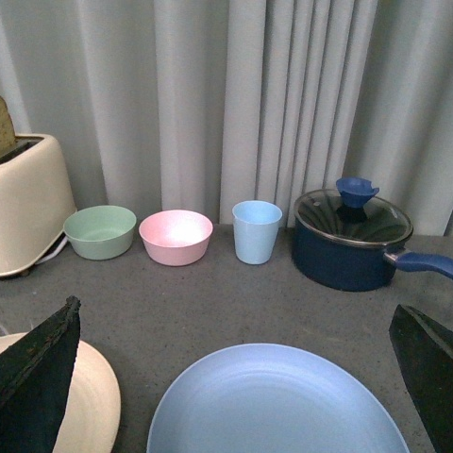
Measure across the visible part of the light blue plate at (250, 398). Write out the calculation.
Physical span ≈ 20.3 cm
Edges: (162, 398), (376, 398)
Span in pixels = 376 - 162 = 214 px
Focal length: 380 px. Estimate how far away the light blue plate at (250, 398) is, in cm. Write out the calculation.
Depth = focal length × physical span / span in pixels = 380 × 20.3 / 214 = 36.0 cm
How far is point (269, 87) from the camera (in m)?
0.55
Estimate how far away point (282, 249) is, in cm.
62.1
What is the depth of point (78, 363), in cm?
39.2
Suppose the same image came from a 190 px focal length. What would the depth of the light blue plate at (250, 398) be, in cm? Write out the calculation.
Depth = focal length × physical span / span in pixels = 190 × 20.3 / 214 = 18.0 cm
